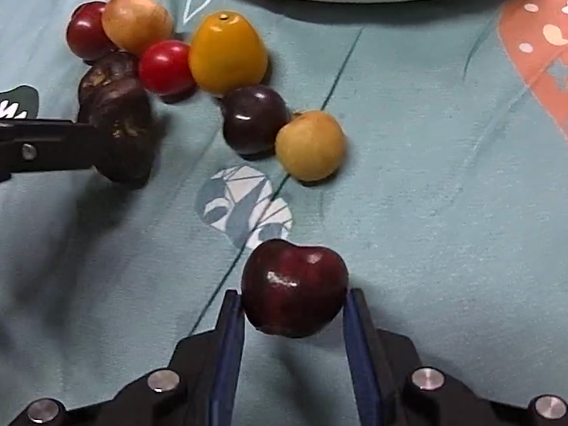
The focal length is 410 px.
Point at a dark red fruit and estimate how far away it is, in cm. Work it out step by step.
Position in the image: (293, 288)
Edge pixels: (242, 280), (344, 299)
Size in pixels = sqrt((344 - 242)^2 + (299 - 280)^2) = 104 px
True size: about 3.0 cm
Distance from the camera = focal length * true size / size in pixels = 410 * 3.0 / 104 = 11.8 cm
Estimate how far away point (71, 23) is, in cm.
22.0
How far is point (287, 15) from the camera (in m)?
0.213
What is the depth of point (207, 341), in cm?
9.3
